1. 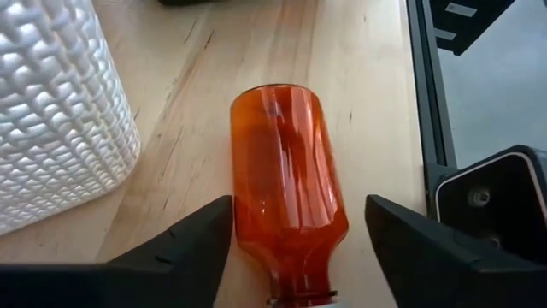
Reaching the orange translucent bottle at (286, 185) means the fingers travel 0.006 meters to the left, 0.013 meters up and 0.009 meters back.
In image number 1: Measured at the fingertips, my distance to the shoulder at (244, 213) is 0.024 meters.
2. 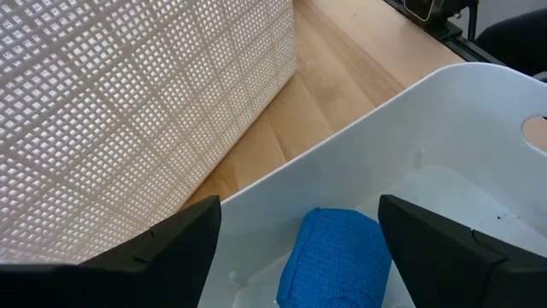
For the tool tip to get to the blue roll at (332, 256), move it 0.017 meters to the right, 0.036 meters down and 0.013 meters forward.
